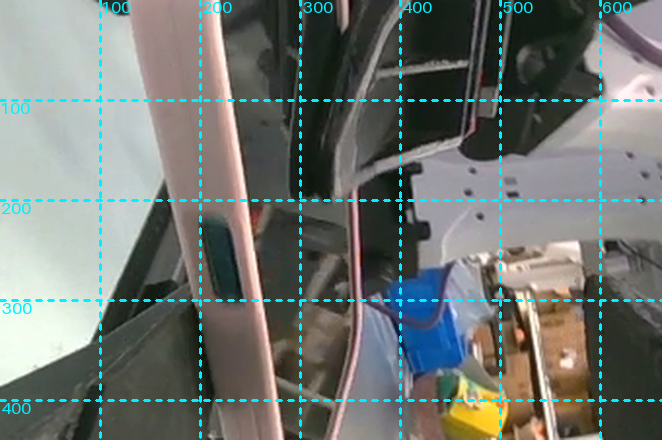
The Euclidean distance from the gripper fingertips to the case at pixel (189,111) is 6.2 centimeters.
